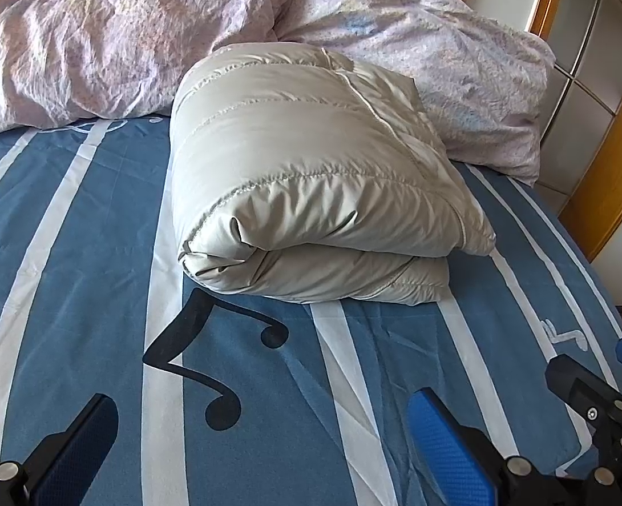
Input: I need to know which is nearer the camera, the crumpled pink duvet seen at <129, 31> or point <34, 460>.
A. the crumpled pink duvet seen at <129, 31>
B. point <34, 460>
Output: B. point <34, 460>
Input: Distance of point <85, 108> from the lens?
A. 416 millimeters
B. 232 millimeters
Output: A. 416 millimeters
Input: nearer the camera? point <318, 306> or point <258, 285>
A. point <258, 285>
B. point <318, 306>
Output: A. point <258, 285>
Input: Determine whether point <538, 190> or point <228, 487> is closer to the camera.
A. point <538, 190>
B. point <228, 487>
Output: B. point <228, 487>
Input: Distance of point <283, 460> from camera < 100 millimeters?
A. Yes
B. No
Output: B. No
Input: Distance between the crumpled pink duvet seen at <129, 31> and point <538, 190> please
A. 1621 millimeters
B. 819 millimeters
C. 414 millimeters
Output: A. 1621 millimeters
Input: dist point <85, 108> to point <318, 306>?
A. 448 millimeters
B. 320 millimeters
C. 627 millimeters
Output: A. 448 millimeters
